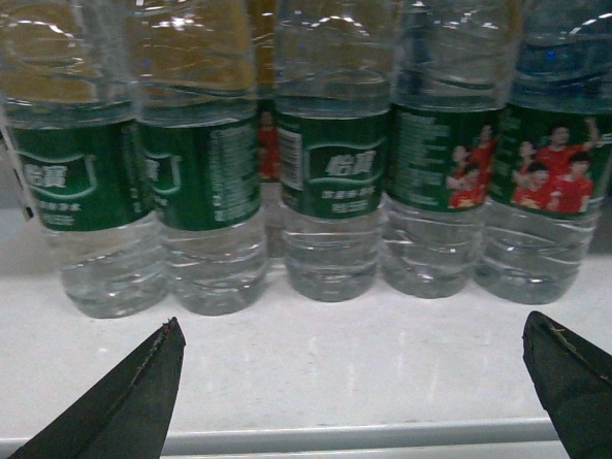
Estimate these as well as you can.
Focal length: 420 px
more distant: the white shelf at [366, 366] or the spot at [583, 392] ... The white shelf at [366, 366].
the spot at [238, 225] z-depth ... 8.7 inches.
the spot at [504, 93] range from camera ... 8.3 inches.
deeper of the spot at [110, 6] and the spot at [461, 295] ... The spot at [461, 295].
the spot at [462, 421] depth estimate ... 7.5 inches.
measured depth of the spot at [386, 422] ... 7.4 inches.
